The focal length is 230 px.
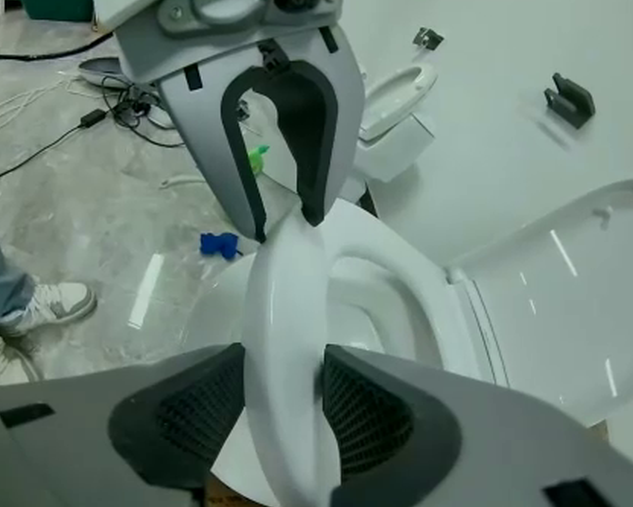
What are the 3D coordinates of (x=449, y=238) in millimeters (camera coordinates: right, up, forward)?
(544, 56, 885)

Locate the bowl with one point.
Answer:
(414, 274)

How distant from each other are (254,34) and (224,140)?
0.05 meters

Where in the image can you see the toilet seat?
(289,299)

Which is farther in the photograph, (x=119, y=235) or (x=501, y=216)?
(x=501, y=216)

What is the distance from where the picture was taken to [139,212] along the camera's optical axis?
62.6 cm

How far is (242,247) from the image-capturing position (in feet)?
2.61

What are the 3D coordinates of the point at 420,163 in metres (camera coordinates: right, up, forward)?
(0.559, 0.464, 1.126)

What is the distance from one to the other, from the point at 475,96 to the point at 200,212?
1361 millimetres

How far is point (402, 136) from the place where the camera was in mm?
875

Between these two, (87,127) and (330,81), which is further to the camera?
(87,127)

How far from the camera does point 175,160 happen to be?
816 mm

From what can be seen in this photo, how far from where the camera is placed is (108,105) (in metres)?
0.70

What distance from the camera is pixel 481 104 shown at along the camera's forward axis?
842 millimetres

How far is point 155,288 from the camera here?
0.56 m

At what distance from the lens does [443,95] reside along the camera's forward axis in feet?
3.46

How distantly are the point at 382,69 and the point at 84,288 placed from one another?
242.1 centimetres

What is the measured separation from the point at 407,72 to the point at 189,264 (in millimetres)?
1214

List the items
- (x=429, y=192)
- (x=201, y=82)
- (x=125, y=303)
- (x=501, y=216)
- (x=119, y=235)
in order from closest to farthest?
(x=201, y=82), (x=125, y=303), (x=119, y=235), (x=501, y=216), (x=429, y=192)
